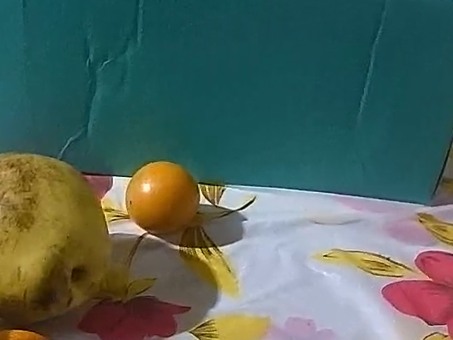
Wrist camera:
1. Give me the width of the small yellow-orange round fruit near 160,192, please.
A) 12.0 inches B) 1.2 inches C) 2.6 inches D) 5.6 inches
B
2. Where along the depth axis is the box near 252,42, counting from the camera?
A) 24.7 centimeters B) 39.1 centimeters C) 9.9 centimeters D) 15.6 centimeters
A
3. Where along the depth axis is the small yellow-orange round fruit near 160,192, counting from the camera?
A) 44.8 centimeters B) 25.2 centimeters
B
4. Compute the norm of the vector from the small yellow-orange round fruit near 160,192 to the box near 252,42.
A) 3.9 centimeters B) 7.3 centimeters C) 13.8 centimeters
B
